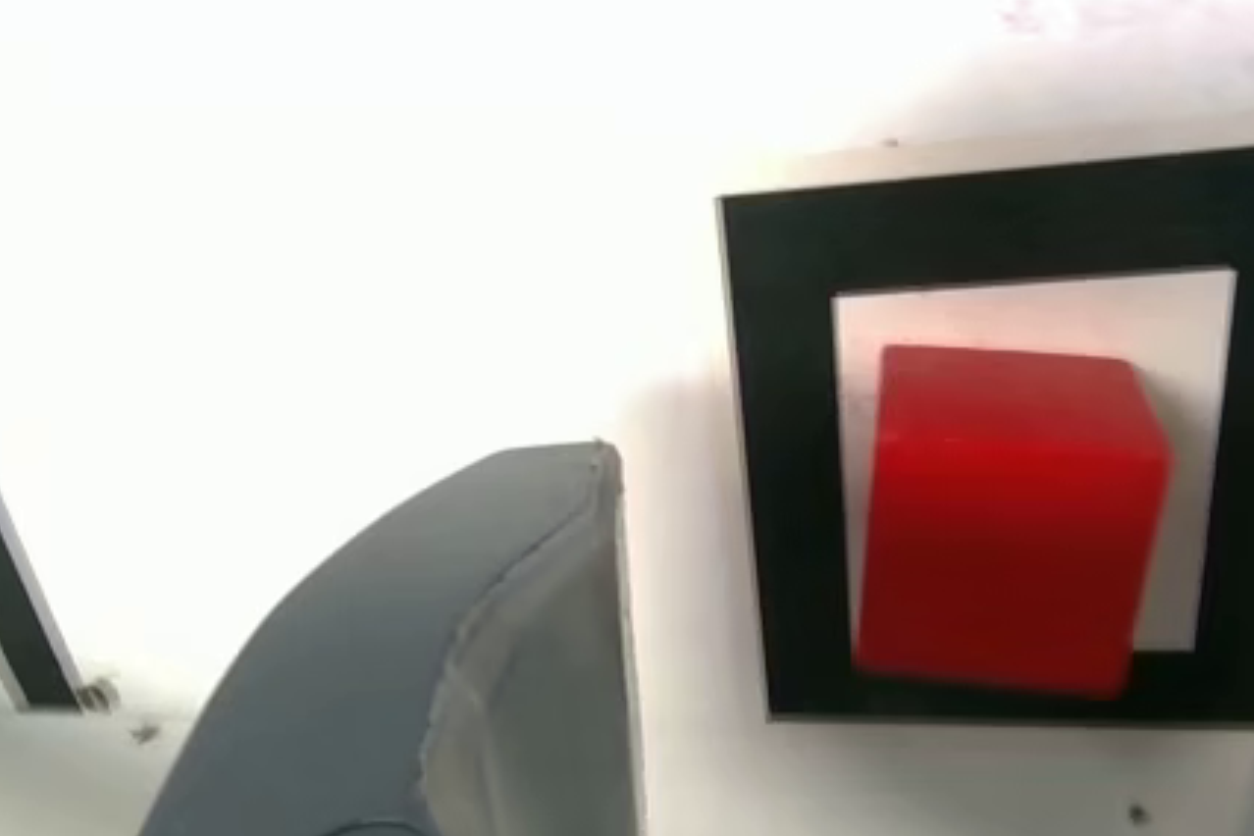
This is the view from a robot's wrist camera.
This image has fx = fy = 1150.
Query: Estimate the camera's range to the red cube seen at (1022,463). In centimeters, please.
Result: About 15.7 centimeters
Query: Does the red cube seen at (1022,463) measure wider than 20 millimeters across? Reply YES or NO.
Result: YES
